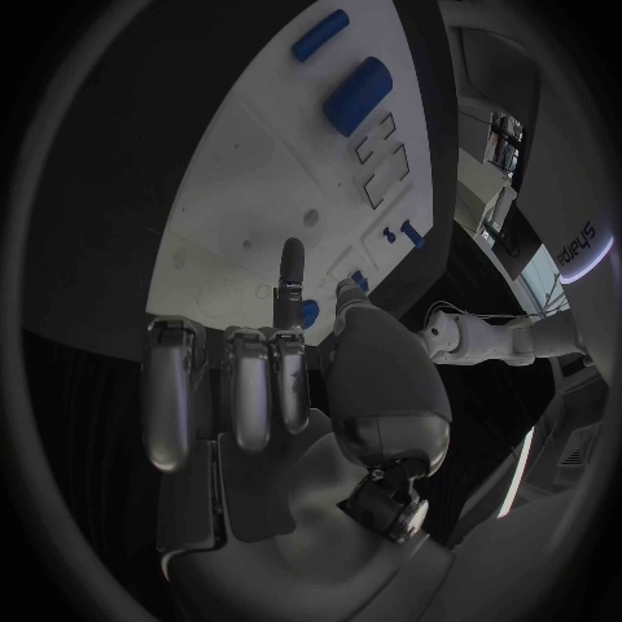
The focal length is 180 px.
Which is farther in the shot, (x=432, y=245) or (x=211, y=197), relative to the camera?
(x=432, y=245)

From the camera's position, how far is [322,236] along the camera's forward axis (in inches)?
8.23

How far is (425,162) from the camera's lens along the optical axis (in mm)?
196

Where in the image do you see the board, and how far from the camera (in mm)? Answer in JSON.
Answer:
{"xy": [248, 183], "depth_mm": 131}

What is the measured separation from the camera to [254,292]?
9.29 inches

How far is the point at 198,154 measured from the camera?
0.097 metres

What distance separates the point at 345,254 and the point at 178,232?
0.224 meters

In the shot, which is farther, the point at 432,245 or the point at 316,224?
the point at 432,245

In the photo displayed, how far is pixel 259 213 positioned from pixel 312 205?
57 millimetres

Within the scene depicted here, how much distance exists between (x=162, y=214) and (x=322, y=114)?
6.52 inches

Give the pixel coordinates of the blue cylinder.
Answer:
[358, 95]

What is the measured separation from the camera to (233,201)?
13.5cm

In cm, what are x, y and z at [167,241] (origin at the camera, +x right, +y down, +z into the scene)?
(-13.7, -5.4, 13.6)

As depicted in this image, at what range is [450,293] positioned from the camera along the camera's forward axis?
3.386 ft

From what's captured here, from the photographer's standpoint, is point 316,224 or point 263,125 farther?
point 316,224

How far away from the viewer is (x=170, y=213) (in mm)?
124

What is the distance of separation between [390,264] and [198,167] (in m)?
0.354

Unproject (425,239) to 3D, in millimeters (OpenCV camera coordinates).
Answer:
(279, -134, 342)

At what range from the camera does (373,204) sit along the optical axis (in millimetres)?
193
